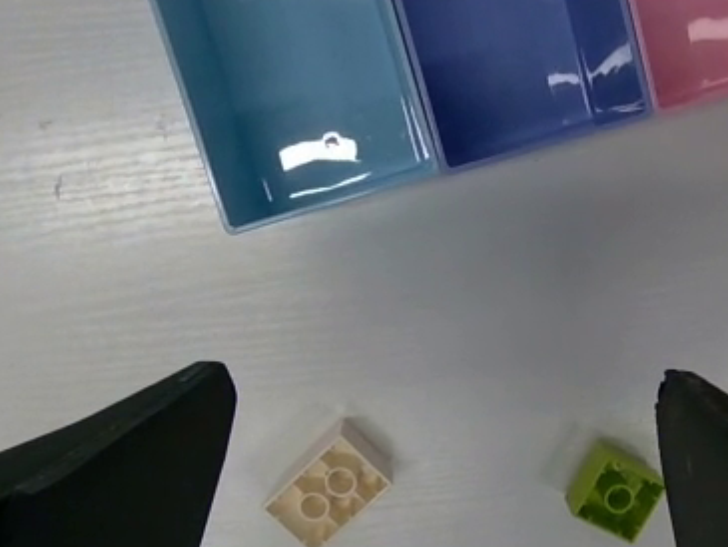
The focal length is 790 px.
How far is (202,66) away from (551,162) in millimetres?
145

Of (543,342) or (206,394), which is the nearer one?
(206,394)

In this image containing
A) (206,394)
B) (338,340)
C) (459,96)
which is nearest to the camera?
(206,394)

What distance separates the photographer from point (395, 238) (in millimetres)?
338

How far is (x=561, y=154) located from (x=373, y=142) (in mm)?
80

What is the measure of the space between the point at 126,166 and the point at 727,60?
255 mm

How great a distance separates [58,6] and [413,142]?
15.0 cm

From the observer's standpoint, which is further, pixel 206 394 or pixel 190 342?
pixel 190 342

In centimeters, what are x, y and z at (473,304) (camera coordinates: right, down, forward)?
(4.8, 1.4, 34.0)

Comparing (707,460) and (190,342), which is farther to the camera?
(190,342)

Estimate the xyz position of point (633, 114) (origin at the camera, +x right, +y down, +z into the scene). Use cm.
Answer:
(9.2, -5.4, 26.0)

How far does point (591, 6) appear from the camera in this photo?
283 millimetres

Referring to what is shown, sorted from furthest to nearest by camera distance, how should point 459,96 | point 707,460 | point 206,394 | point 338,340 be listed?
point 338,340 → point 459,96 → point 206,394 → point 707,460

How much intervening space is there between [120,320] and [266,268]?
0.216 ft

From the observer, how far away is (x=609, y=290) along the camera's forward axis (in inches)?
13.25

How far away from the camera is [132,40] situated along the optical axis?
1.085 ft

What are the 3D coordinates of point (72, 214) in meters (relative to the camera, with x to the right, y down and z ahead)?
(-0.119, -0.024, 0.343)

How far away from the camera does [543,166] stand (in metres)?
0.33

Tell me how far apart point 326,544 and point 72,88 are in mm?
215

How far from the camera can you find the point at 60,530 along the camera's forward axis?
0.09 meters

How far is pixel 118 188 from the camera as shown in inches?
13.39

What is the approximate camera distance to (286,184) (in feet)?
1.09

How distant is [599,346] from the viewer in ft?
1.12
